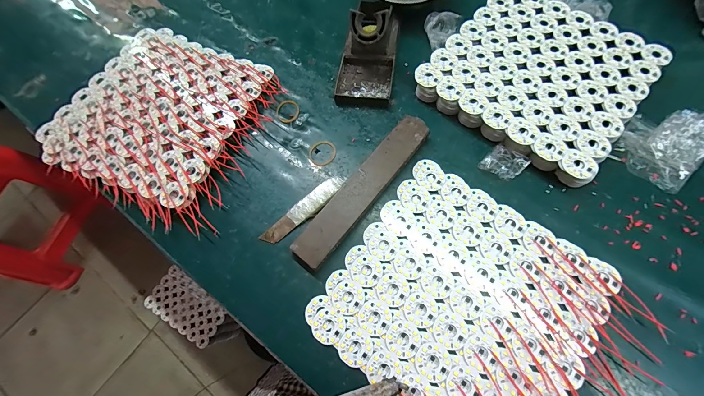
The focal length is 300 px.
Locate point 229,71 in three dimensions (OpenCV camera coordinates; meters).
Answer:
(-0.159, -0.165, 0.394)

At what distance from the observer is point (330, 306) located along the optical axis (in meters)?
0.29

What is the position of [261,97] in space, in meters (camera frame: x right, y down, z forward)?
(-0.113, -0.126, 0.378)

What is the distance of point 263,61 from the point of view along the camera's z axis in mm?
418

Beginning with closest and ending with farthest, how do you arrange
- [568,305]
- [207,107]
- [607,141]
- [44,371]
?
[568,305] < [607,141] < [207,107] < [44,371]

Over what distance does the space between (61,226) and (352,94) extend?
1.03 metres

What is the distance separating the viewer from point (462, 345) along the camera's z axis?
270 mm

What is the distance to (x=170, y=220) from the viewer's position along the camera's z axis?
0.32m

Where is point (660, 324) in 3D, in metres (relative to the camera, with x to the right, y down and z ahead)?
(0.264, 0.109, 0.260)

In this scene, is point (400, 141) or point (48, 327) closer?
point (400, 141)

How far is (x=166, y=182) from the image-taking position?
333mm

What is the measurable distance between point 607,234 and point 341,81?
0.34 meters

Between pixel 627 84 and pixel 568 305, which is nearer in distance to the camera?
pixel 568 305

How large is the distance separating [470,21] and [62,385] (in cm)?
132.6

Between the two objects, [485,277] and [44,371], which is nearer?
[485,277]

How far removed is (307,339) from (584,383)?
0.24 meters

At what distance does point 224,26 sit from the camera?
1.477 feet

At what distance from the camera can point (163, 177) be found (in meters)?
0.34

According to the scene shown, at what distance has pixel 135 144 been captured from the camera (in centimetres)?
35.6

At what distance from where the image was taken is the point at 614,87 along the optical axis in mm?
336

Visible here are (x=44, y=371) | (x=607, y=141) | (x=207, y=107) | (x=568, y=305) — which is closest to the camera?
(x=568, y=305)

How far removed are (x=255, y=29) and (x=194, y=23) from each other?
9.5 centimetres

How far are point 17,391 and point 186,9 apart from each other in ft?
3.78
